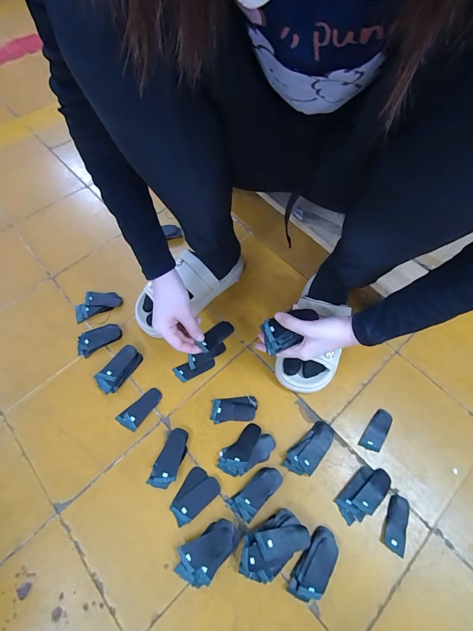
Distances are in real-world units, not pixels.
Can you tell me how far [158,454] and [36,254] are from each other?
0.502 m

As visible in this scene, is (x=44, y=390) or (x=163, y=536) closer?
(x=163, y=536)

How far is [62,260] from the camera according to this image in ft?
2.163

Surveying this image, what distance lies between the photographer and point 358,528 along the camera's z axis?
0.447m

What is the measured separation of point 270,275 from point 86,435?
0.456 metres

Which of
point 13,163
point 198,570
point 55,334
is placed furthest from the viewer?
point 13,163

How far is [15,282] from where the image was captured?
63.7cm

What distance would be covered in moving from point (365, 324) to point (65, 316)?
1.846 ft

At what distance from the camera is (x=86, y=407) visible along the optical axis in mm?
526

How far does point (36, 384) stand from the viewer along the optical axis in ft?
1.793

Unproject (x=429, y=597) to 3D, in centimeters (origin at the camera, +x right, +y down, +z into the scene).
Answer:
(26.2, 38.4, 40.9)

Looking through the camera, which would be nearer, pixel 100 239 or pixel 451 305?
pixel 451 305

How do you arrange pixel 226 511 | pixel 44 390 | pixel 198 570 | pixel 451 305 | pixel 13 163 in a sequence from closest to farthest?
1. pixel 451 305
2. pixel 198 570
3. pixel 226 511
4. pixel 44 390
5. pixel 13 163

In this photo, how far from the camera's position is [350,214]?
1.208ft

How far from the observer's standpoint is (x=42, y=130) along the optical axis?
2.783 feet

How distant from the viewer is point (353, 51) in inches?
8.53

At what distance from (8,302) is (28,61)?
1.031 metres

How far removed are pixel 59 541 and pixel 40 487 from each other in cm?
8.4

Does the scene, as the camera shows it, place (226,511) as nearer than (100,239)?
Yes

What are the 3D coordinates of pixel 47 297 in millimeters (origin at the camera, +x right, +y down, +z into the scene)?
(-393, -38, 627)

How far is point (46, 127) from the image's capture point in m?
0.850

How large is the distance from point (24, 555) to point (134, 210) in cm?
51.6

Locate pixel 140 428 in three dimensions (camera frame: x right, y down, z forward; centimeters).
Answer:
(-16.2, 19.1, 51.1)
